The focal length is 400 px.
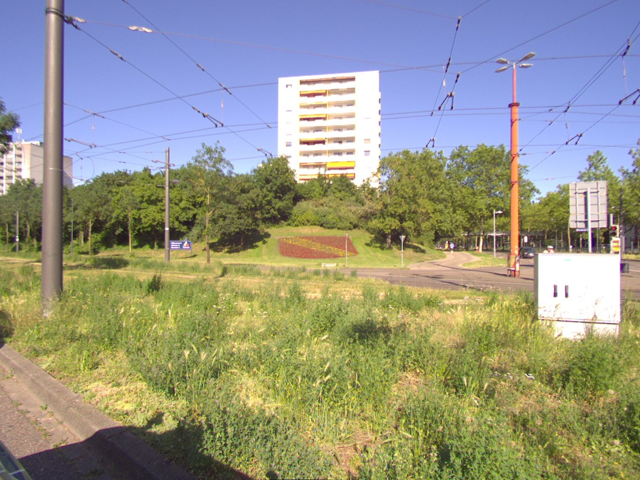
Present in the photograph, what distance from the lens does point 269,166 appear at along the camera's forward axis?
53.8 meters

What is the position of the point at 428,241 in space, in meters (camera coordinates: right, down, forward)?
(16.31, 0.16, 61.21)

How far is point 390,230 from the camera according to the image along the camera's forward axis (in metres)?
48.6

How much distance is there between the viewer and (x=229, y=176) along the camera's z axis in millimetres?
24875

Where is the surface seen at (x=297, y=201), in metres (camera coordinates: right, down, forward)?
(-3.44, -5.51, 58.33)

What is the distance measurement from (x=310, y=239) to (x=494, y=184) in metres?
36.8

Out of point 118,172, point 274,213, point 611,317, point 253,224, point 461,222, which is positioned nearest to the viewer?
point 611,317

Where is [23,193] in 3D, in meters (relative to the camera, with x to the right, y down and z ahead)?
(-37.78, -5.81, 49.12)

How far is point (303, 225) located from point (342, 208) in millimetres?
6245

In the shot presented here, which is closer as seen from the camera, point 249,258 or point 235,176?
point 235,176

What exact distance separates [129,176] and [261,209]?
1204 inches

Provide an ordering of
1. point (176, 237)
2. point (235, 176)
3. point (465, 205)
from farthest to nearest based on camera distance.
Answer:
point (465, 205) → point (176, 237) → point (235, 176)

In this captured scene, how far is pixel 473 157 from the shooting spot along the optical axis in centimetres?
7324

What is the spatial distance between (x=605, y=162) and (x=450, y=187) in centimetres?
2130

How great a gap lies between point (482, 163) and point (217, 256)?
5030 cm

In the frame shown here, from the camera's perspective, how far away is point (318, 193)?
59.7m

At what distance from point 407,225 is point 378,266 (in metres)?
10.0

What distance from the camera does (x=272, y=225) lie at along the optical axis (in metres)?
54.2

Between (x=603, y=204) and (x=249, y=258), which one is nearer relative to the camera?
(x=603, y=204)

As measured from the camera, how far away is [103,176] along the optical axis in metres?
60.7

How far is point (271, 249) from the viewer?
155ft

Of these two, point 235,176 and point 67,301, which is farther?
point 235,176

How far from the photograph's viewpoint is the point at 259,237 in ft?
169
